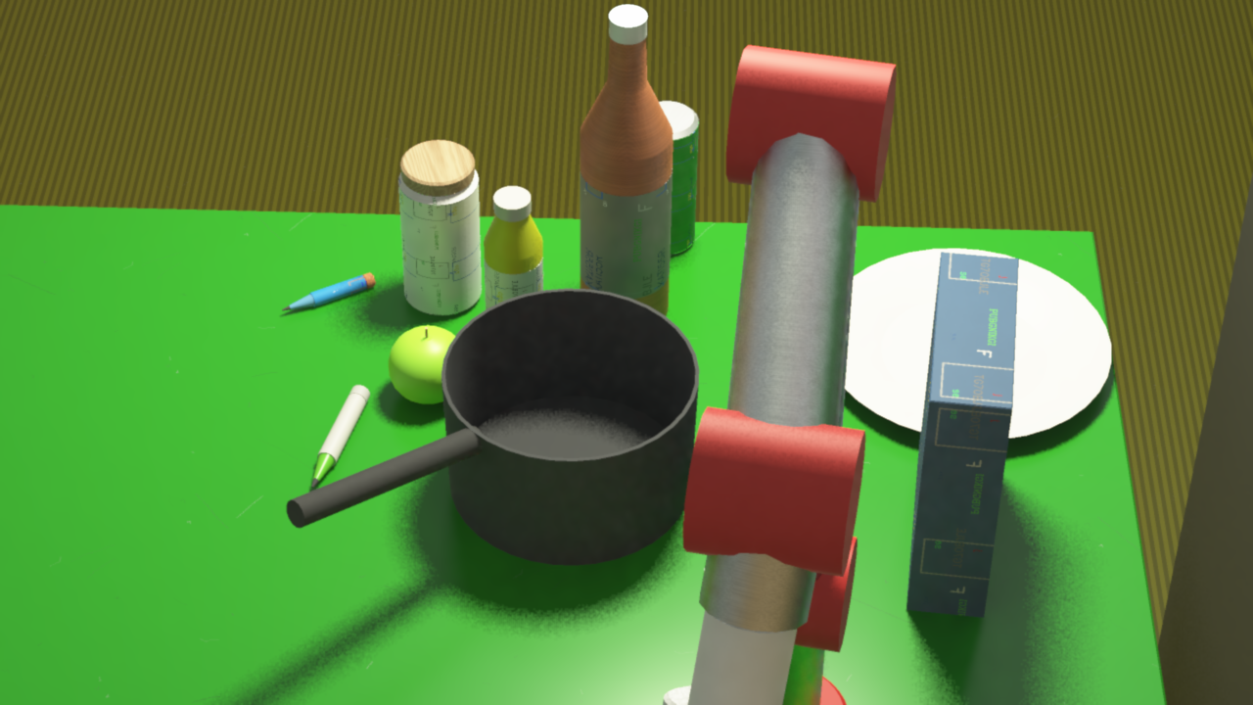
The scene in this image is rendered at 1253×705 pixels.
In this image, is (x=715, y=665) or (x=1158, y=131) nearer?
(x=715, y=665)

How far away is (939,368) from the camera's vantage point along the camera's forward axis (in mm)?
2044

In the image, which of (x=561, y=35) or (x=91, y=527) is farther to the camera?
(x=561, y=35)

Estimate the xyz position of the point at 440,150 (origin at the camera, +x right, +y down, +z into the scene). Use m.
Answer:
(-0.155, -0.168, 2.349)

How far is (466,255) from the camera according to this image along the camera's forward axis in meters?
2.373

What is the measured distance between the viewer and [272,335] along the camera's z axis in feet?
7.850

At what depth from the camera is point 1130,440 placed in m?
3.553

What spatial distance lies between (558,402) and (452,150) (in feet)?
0.749

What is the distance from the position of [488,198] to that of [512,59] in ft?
1.078

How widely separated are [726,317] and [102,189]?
1708mm

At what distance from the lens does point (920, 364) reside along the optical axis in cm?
236.8

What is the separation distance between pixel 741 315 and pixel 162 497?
80.6 centimetres

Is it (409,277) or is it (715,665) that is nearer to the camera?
(715,665)

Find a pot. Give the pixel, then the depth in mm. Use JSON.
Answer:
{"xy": [559, 406], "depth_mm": 2324}

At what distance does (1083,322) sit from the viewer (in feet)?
7.854

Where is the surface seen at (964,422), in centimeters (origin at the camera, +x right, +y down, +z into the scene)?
(24.3, 5.0, 202.8)

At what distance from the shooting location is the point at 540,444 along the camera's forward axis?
2290 mm

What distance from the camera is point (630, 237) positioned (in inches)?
91.61
